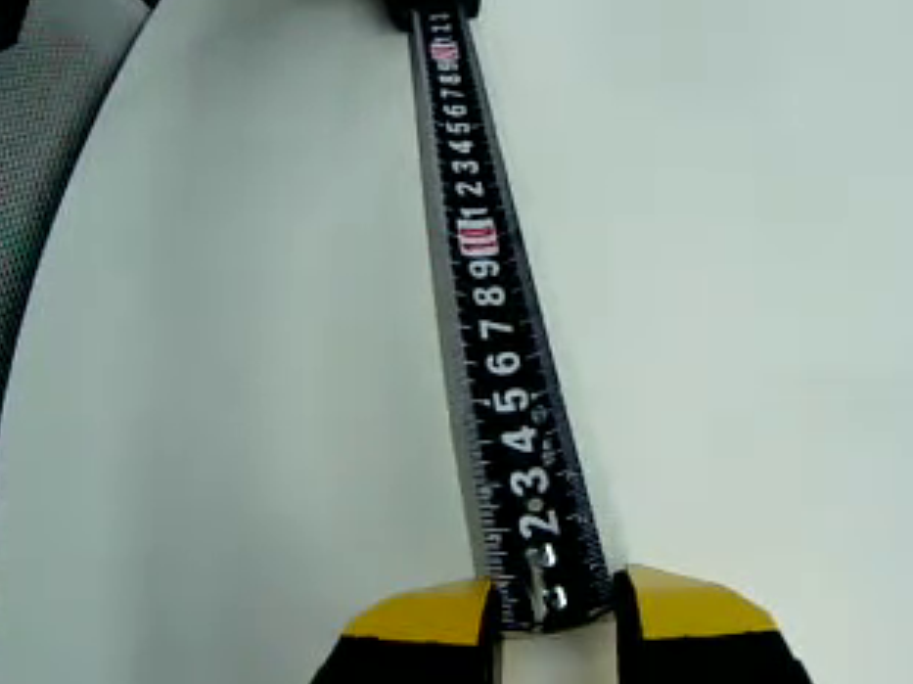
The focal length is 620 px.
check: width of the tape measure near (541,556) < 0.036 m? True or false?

true

